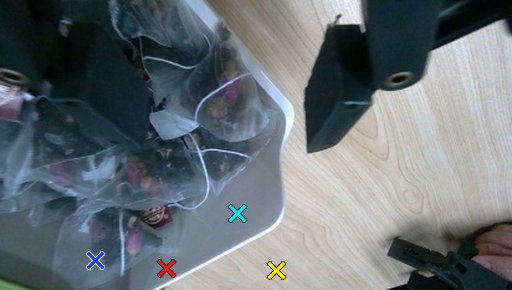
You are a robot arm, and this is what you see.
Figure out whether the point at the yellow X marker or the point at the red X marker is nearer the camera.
the point at the red X marker
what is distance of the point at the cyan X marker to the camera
13.7 cm
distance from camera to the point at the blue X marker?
14.0 cm
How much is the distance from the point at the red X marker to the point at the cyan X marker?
5.2 cm
